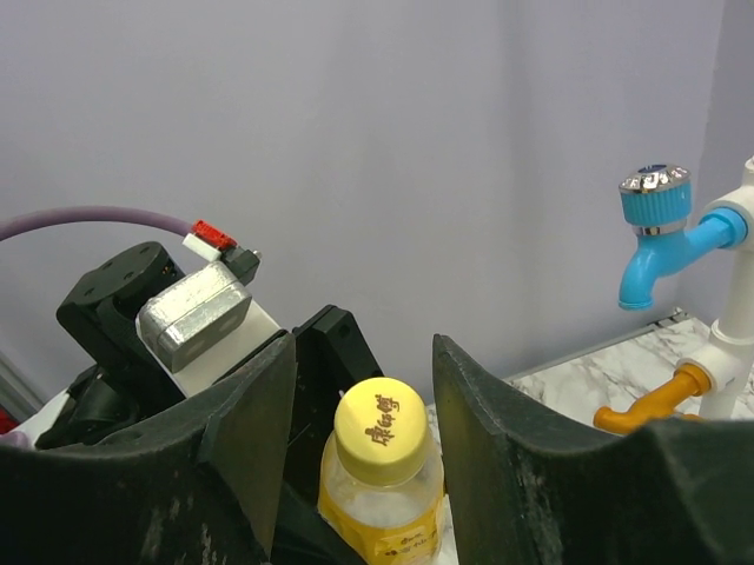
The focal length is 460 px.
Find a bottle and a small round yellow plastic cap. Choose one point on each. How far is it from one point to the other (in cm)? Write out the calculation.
Bottle: pixel (383, 477), depth: about 14.1 cm
Small round yellow plastic cap: pixel (381, 414), depth: about 14.2 cm
Offset in the image plane: about 1.9 cm
Depth offset = 14.2 - 14.1 = 0.1 cm
Total distance = sqrt(offset in the image plane^2 + depth offset^2) = sqrt(1.9^2 + 0.1^2) = 1.9 cm
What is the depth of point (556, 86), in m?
0.585
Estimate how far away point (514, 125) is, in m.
0.598
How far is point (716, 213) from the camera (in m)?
0.305
